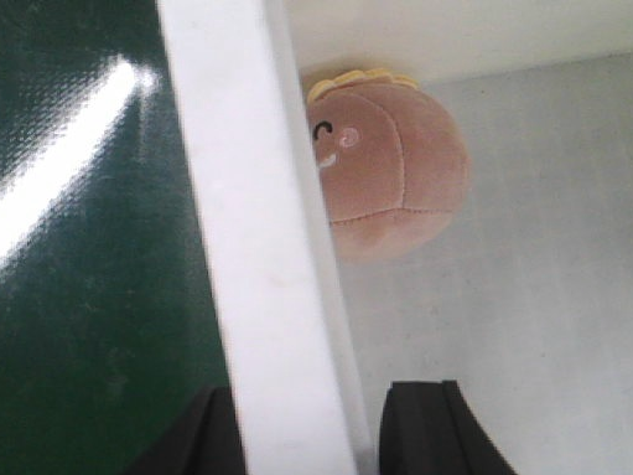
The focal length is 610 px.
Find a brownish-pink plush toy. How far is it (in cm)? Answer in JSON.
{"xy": [390, 154], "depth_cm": 23.8}
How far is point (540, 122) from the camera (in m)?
0.326
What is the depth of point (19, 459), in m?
0.322
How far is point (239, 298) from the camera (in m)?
0.090
